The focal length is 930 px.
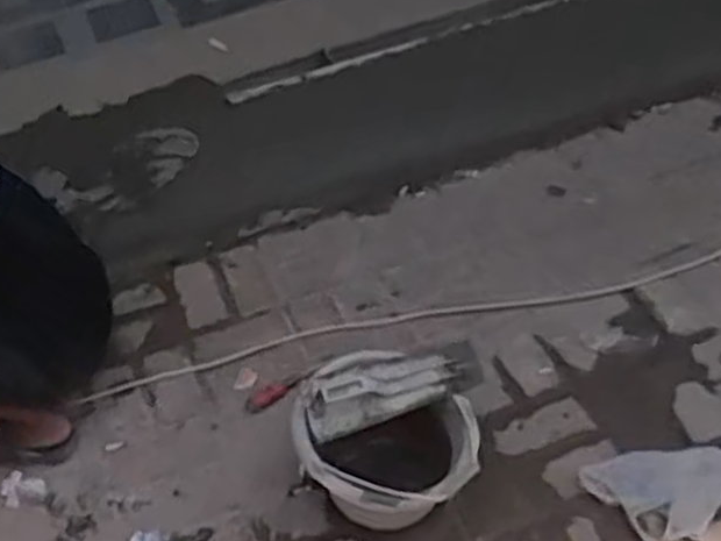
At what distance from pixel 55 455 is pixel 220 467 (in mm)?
326

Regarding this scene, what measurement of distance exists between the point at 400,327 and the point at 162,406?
0.497m

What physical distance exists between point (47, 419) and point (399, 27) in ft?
4.440

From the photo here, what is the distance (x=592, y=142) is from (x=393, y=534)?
1.044m

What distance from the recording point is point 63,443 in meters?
1.750

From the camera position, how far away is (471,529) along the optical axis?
1.545m

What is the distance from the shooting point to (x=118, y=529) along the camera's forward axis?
1619mm

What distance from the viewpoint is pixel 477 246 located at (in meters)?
2.079

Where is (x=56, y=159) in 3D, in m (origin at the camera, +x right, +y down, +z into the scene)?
(-0.732, -0.264, 2.225)

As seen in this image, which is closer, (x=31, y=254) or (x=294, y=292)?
(x=31, y=254)

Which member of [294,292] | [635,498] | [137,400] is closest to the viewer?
[635,498]

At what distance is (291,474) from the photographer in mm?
1638

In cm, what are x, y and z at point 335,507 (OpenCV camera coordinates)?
(-4.4, 40.5, 157.7)

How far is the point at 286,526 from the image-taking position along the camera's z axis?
62.19 inches

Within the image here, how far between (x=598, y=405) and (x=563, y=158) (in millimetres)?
639

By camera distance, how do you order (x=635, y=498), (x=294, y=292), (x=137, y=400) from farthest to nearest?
(x=294, y=292) > (x=137, y=400) > (x=635, y=498)

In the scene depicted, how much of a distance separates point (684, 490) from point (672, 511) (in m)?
0.048

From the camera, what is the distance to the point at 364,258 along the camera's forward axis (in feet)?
6.937

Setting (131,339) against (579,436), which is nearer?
(579,436)

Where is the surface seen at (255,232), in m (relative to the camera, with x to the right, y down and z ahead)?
(-0.247, -0.088, 2.166)

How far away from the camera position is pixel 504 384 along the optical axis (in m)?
1.784

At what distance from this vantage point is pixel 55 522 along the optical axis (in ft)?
5.365

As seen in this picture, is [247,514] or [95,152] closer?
[247,514]
